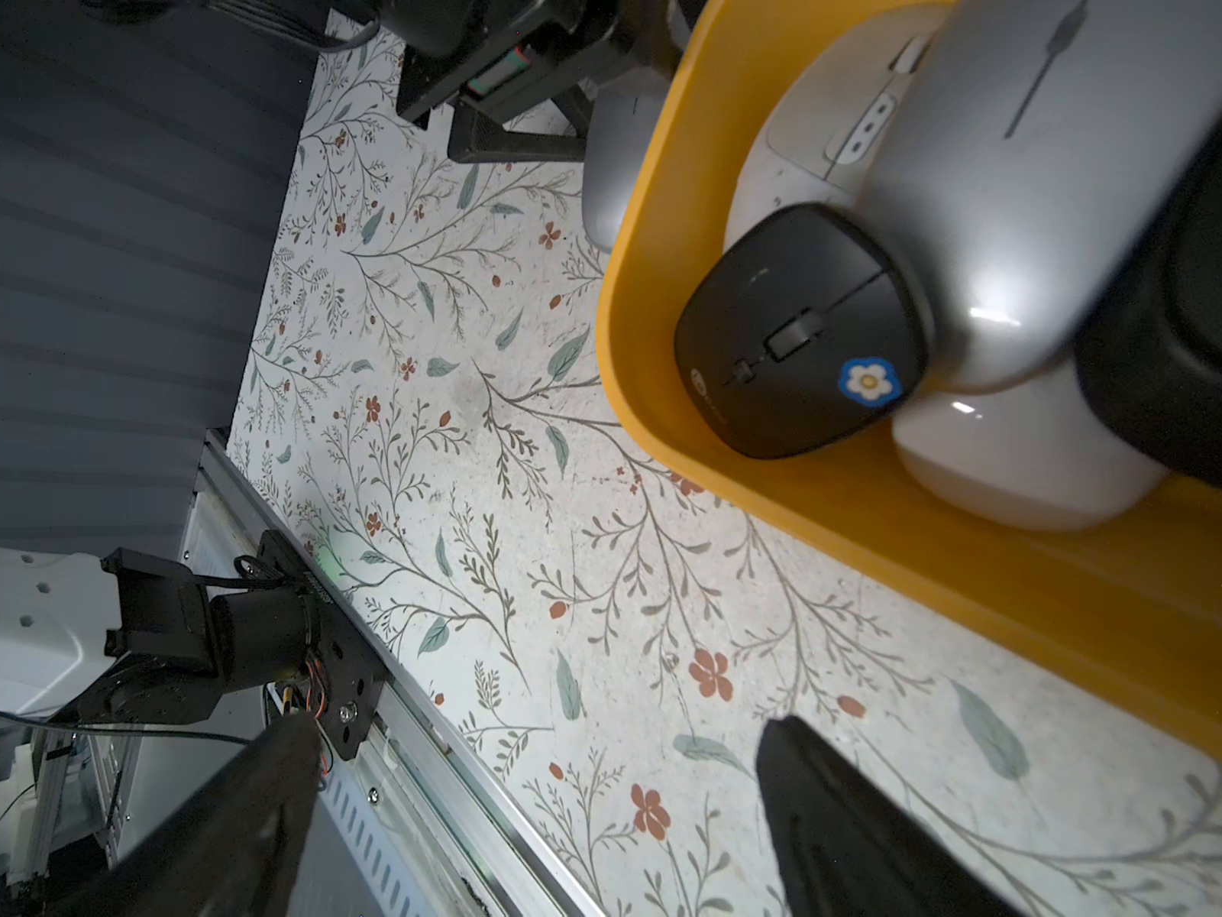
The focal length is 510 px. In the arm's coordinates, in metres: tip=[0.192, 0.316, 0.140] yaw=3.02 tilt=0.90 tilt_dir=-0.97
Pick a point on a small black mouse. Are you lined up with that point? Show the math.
Small black mouse: at (803, 329)
Spot straight below the gripper: (768, 640)
Gap right in the picture ≈ 0.036 m
Gap up in the picture ≈ 0.082 m
Picture right, in the arm's axes = (cos(yaw), sin(yaw)) = (cos(3.02), sin(3.02)) = (-0.993, 0.121)
Picture up, in the arm's axes = (-sin(yaw), cos(yaw)) = (-0.121, -0.993)
Move = gap right · picture right + gap up · picture up = 0.036 · (-0.993, 0.121) + 0.082 · (-0.121, -0.993) = (-0.046, -0.077) m
Target = tip + move = (0.192, 0.316) + (-0.046, -0.077) = (0.146, 0.239) m
Distance to move = √((-0.046)² + (-0.077)²) = 0.090 m
Lined up (within 0.02 m)? 0.090 ≥ 0.02, so no
